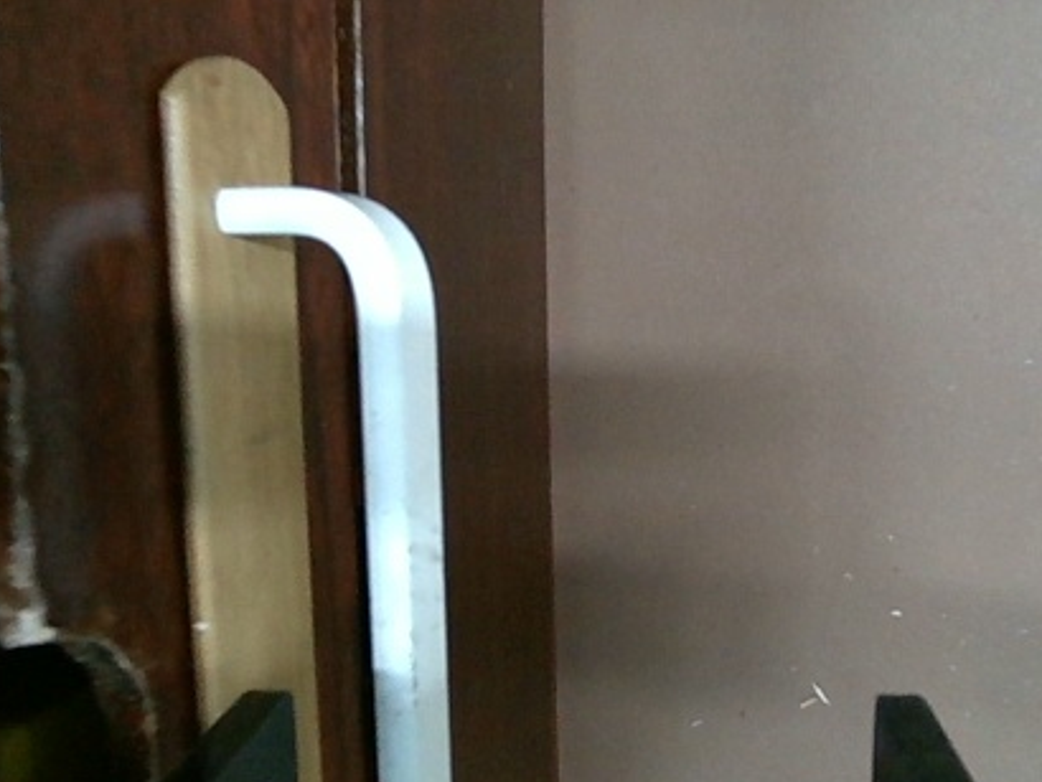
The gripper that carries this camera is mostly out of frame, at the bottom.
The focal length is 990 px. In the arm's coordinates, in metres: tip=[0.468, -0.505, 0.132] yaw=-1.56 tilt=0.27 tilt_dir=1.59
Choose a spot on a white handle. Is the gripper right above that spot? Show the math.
White handle: at (379, 255)
Going straight down, the gripper lands at: (736, 536)
Offset right in the picture: about -0.026 m
Offset up in the picture: about 0.082 m
Picture right, in the arm's axes = (cos(yaw), sin(yaw)) = (cos(-1.56), sin(-1.56)) = (0.011, -1.000)
Picture up, in the arm's axes = (-sin(yaw), cos(yaw)) = (1.000, 0.011)
Move = offset right * picture right + offset up * picture up = -0.026 * (0.011, -1.000) + 0.082 * (1.000, 0.011) = (0.082, 0.027) m
Target = tip + move = (0.468, -0.505) + (0.082, 0.027) = (0.550, -0.478) m
Distance to move = sqrt(0.082^2 + 0.027^2) = 0.086 m
Lined up (within 0.02 m)? 0.086 >= 0.02, so no
